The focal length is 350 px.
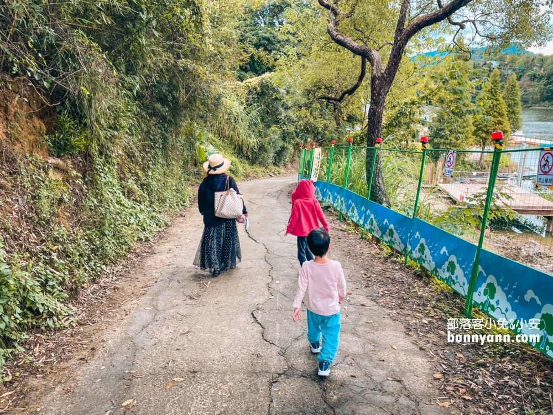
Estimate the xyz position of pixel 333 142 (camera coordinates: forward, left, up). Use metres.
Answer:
(11.38, -1.84, 2.09)

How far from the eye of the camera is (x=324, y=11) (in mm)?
12570

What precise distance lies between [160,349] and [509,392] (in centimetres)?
314

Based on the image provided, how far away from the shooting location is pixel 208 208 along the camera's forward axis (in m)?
5.20

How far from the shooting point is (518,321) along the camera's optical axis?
3393 mm

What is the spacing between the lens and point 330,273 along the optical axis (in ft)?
9.73

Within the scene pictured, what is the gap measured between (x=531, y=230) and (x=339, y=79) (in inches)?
482

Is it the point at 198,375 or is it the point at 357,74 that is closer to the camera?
the point at 198,375

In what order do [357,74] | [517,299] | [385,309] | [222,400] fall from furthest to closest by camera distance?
[357,74]
[385,309]
[517,299]
[222,400]

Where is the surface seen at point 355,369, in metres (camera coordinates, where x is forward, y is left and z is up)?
(3.23, -0.72, -1.48)

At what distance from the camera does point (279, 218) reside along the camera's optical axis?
387 inches

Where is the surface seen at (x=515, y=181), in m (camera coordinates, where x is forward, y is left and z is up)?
(3.85, -2.61, 0.28)

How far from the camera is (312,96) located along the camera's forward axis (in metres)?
15.7

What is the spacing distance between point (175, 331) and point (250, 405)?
56.3 inches

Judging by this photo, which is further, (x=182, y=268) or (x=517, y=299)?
(x=182, y=268)

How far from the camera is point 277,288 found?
5.02 metres

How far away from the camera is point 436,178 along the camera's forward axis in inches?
218

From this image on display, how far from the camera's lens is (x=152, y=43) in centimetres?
721

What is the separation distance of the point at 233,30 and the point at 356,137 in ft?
22.3

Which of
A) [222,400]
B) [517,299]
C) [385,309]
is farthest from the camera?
[385,309]

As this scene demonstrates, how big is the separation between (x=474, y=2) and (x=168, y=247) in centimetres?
932

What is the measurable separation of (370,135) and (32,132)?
7113mm

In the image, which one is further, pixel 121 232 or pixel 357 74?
pixel 357 74
